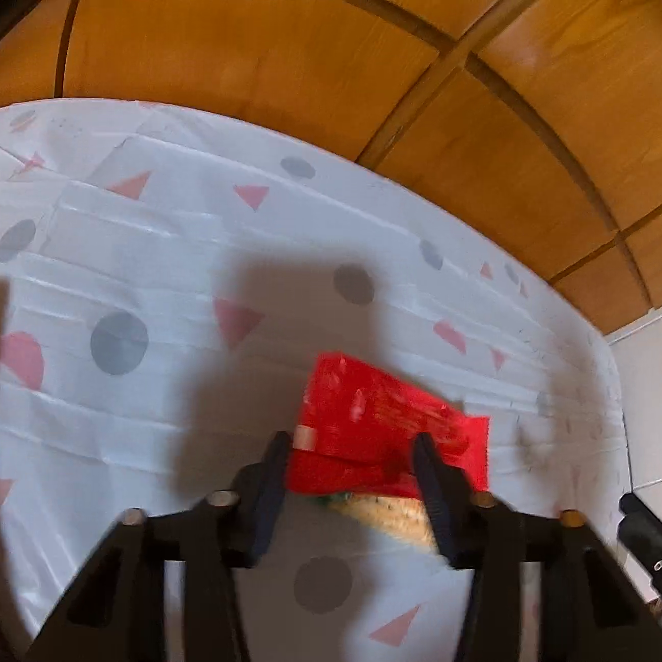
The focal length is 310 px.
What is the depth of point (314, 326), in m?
0.170
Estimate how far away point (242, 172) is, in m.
0.183
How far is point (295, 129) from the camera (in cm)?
24.6
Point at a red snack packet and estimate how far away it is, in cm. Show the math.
Position in the image: (363, 417)
Opposite edges: (386, 495), (390, 375)
Apparent span = √((390 − 386)² + (495 − 375)²) = 120 px
Actual span ≈ 5.3 cm
Distance from the camera = focal length × actual span / apparent span = 310 × 5.3 / 120 = 13.7 cm
